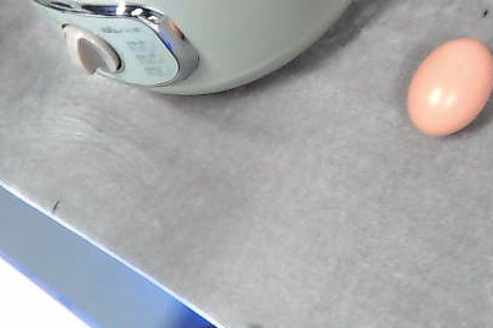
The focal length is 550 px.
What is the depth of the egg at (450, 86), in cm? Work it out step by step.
Physical size ≈ 4.5 cm
Endpoints: (423, 59), (479, 114)
Size in pixels = √((479 − 423)² + (114 − 59)²) = 78 px
Depth = focal length × physical size ÷ size in pixels = 550 × 4.5 ÷ 78 = 31.7 cm
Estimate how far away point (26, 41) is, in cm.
49.3
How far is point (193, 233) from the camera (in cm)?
37.9
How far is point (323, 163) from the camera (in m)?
0.36
